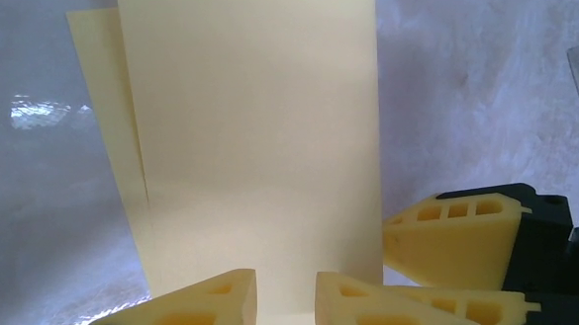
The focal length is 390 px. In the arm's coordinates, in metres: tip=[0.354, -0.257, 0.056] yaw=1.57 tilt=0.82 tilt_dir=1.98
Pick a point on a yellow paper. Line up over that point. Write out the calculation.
Yellow paper: at (252, 61)
Spot straight below the gripper: (203, 243)
Error right in the image ~ 0.011 m
Error up in the image ~ 0.055 m
Image right, in the arm's axes = (cos(yaw), sin(yaw)) = (cos(1.57), sin(1.57)) = (0.001, 1.000)
Image up, in the arm's axes = (-sin(yaw), cos(yaw)) = (-1.000, 0.001)
Move = error right * image right + error up * image up = 0.011 * (0.001, 1.000) + 0.055 * (-1.000, 0.001) = (-0.055, 0.011) m
Goal = tip + move = (0.354, -0.257) + (-0.055, 0.011) = (0.299, -0.246) m
Distance to move = sqrt((-0.055)**2 + 0.011**2) = 0.056 m
Already lined up (within 0.02 m)? 0.056 >= 0.02, so no
